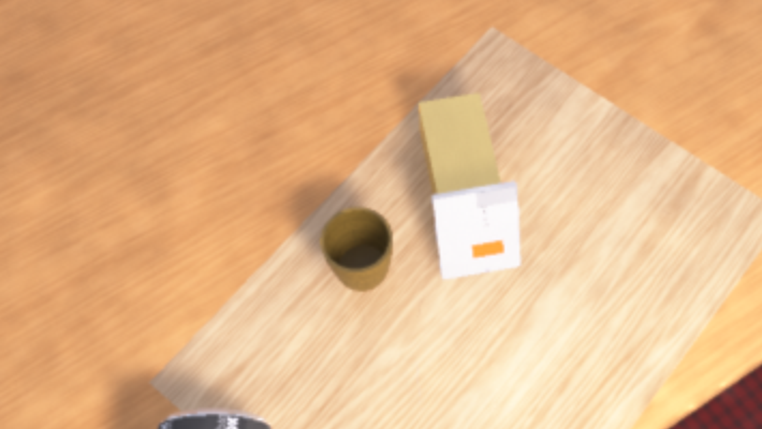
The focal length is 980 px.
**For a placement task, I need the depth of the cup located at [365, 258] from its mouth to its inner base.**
0.05 metres.

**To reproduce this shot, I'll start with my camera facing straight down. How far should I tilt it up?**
27 degrees.

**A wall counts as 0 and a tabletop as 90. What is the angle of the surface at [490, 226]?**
24 degrees.

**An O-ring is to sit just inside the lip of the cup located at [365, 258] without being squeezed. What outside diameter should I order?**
0.05 metres.

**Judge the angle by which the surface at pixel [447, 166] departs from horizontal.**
0 degrees.

